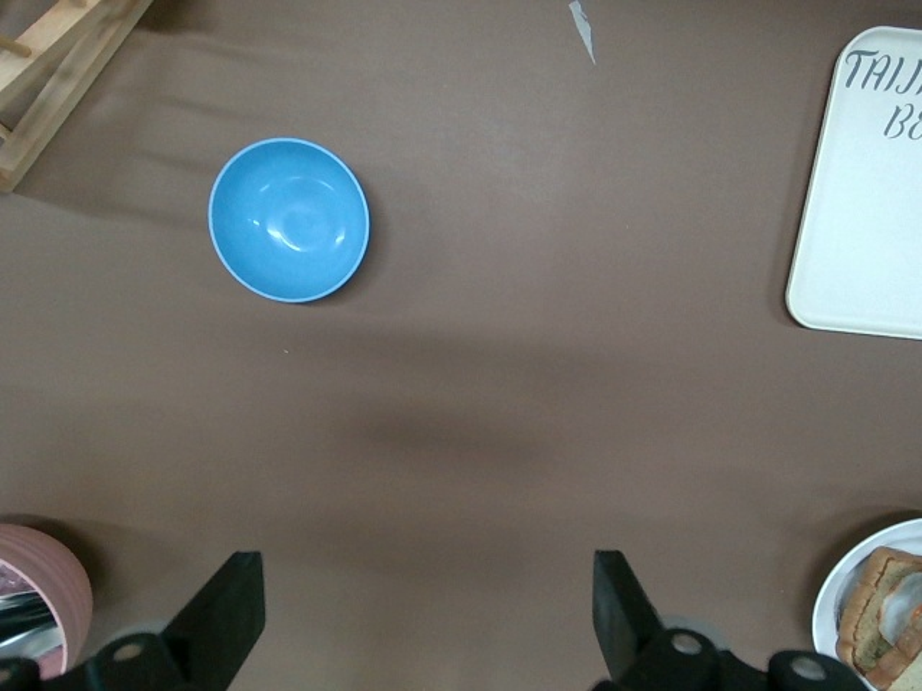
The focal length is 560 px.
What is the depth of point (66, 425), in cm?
55.5
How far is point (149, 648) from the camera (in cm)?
10.4
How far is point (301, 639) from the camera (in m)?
0.606
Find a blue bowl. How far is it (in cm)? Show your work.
Pixel: (290, 219)
Endpoints: (289, 138), (289, 303)
Apparent size = 303 - 138 = 165 px
Real size ~ 13.6 cm
Distance from the camera = focal length * real size / apparent size = 560 * 13.6 / 165 = 46.2 cm
